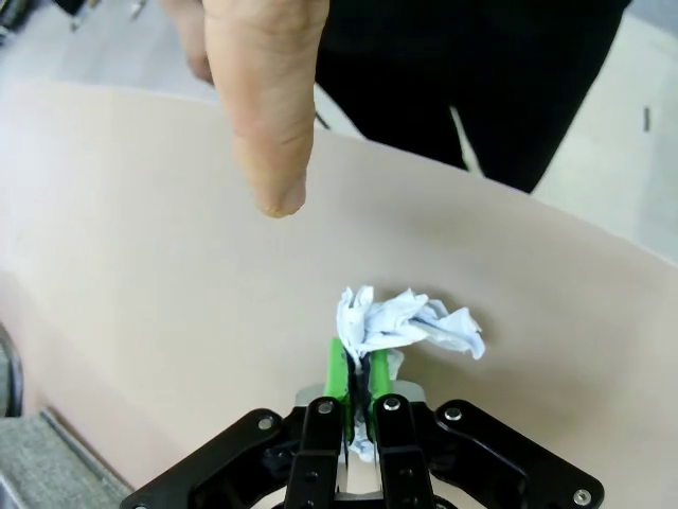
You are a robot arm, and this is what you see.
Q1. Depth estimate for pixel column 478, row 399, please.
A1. Approx. 15.6 centimeters.

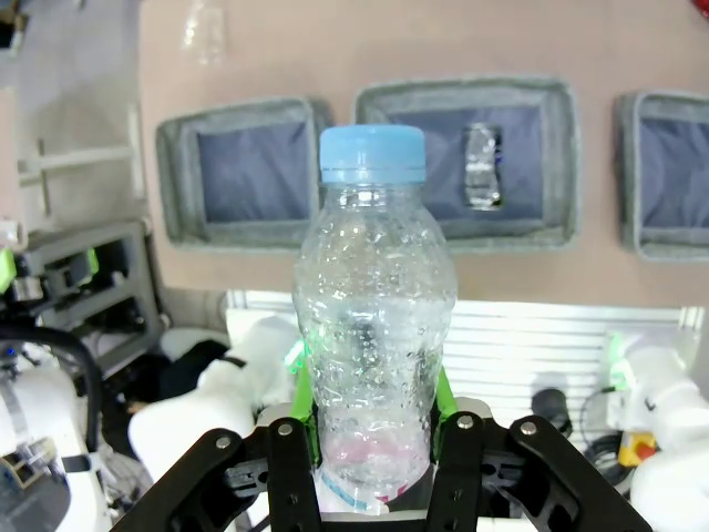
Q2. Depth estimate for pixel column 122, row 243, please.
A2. Approx. 169.6 centimeters.

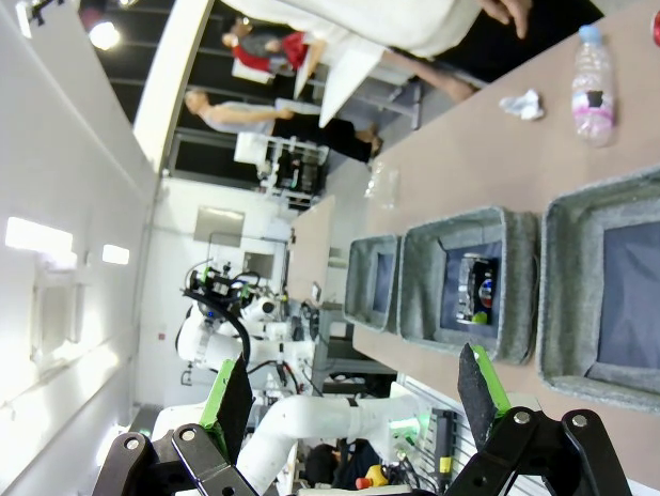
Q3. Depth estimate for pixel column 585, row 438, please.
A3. Approx. 7.7 centimeters.

